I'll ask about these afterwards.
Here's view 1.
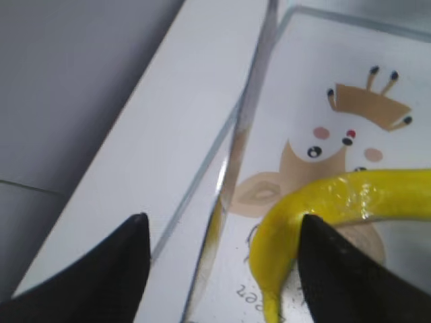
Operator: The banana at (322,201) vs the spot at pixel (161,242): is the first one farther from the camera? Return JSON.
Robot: {"estimate": false}
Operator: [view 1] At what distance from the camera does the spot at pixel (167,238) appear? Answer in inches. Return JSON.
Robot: {"estimate_in": 12}
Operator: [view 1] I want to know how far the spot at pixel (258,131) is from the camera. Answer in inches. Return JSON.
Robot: {"estimate_in": 12}
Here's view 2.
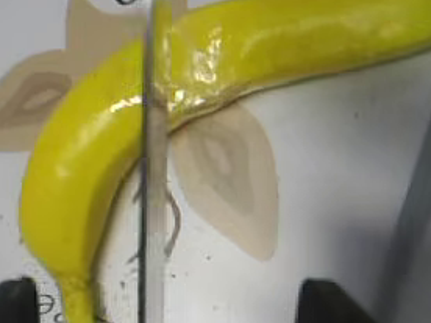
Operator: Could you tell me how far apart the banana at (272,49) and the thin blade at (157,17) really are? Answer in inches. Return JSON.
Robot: {"estimate_in": 2}
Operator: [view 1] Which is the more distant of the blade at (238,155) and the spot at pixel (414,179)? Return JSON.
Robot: {"estimate": "blade at (238,155)"}
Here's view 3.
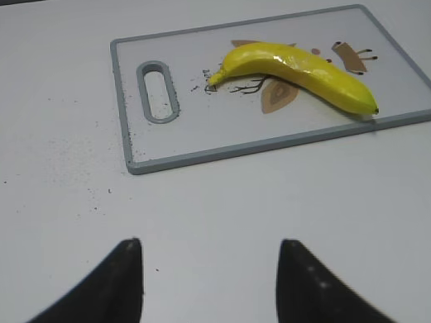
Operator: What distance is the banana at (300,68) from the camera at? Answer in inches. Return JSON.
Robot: {"estimate_in": 17}
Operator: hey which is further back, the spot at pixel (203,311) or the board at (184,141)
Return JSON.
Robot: {"estimate": "board at (184,141)"}
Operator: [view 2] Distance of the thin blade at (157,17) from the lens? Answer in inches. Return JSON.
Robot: {"estimate_in": 11}
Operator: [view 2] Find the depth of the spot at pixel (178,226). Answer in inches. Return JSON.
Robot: {"estimate_in": 11}
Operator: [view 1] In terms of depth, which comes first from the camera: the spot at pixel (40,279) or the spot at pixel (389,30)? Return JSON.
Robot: {"estimate": "spot at pixel (389,30)"}
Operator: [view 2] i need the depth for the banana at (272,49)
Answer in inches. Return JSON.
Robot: {"estimate_in": 10}
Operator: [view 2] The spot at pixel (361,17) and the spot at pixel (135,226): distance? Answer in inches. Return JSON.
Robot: {"estimate_in": 4}
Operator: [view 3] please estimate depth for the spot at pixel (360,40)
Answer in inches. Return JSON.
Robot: {"estimate_in": 20}
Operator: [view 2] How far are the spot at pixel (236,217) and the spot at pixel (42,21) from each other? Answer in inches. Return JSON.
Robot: {"estimate_in": 4}
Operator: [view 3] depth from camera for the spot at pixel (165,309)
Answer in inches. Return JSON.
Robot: {"estimate_in": 12}
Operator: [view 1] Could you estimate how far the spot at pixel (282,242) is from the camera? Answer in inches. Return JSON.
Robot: {"estimate_in": 9}
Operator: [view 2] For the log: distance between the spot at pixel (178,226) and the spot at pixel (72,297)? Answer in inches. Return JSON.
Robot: {"estimate_in": 2}
